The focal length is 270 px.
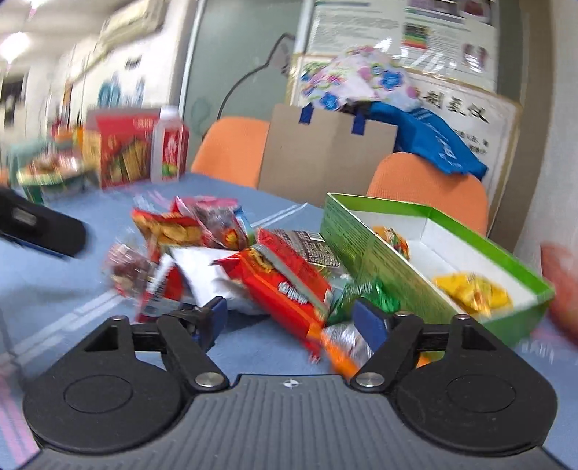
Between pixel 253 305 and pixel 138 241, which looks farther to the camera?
pixel 138 241

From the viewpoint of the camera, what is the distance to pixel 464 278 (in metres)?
0.241

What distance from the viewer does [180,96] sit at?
140.0 centimetres

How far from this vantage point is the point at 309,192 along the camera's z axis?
0.880 meters

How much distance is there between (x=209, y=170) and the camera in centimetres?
105.0

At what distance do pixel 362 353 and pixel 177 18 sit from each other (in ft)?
6.524

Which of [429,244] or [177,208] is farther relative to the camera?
[429,244]

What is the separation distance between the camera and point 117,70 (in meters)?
1.651

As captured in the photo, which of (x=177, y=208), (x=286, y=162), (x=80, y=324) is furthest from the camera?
(x=286, y=162)

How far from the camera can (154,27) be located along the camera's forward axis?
4.241 ft

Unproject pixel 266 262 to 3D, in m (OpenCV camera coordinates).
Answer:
(-0.017, 0.020, 0.200)

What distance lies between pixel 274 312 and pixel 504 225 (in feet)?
3.495

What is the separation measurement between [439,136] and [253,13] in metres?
1.095

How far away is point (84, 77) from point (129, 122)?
2.807 metres

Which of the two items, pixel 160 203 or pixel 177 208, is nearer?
pixel 177 208

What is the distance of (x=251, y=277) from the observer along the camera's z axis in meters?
0.188

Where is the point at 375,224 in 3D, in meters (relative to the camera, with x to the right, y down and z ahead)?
(0.138, -0.017, 0.420)

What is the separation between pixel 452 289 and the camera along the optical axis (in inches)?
9.20

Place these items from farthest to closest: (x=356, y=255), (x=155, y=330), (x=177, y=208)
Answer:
(x=356, y=255), (x=177, y=208), (x=155, y=330)

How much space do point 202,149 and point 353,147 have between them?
0.632m

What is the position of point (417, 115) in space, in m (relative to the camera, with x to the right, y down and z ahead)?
(0.445, -0.418, 0.812)

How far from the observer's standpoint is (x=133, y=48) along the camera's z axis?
1498 mm

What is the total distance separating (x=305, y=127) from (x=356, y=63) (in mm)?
333
